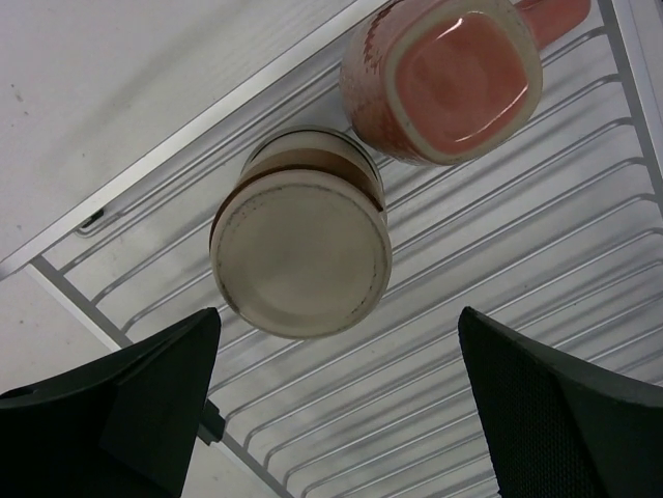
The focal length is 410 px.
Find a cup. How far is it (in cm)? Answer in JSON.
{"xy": [300, 233], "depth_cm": 13.7}
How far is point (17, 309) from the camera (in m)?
0.30
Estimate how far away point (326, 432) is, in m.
0.36
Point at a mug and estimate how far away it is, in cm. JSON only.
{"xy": [445, 73], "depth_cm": 11.5}
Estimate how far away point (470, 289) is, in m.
0.30
